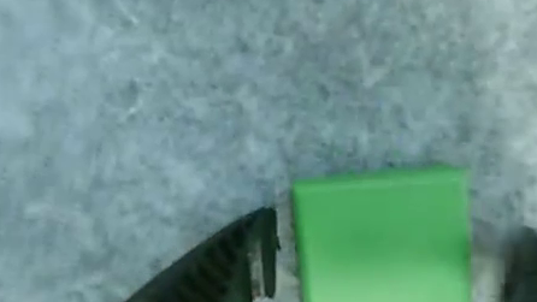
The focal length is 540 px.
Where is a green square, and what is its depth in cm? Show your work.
Pixel: (384, 252)
Endpoints: (300, 262), (469, 247)
Size in pixels = √((469 - 300)² + (262 - 247)²) = 170 px
Actual size ≈ 3.4 cm
Depth = focal length × actual size / size in pixels = 540 × 3.4 / 170 = 10.8 cm
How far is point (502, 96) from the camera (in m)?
0.115
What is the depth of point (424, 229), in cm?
10.8
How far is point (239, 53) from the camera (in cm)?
10.9
